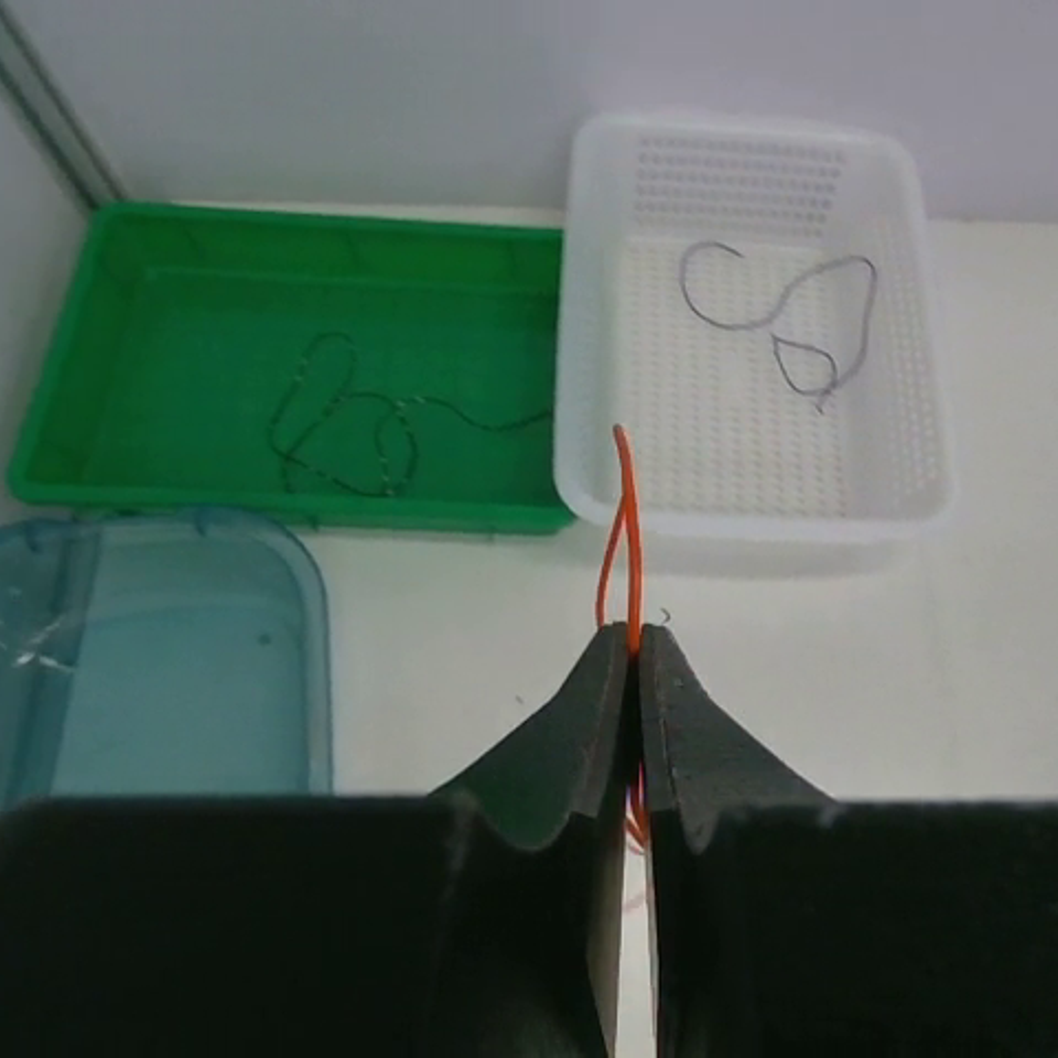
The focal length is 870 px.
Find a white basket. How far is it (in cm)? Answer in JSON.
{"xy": [743, 457], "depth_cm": 66.6}
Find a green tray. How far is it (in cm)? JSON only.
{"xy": [314, 369], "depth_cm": 67.9}
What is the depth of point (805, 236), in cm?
74.2
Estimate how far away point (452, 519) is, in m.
0.581
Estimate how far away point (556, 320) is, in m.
0.709
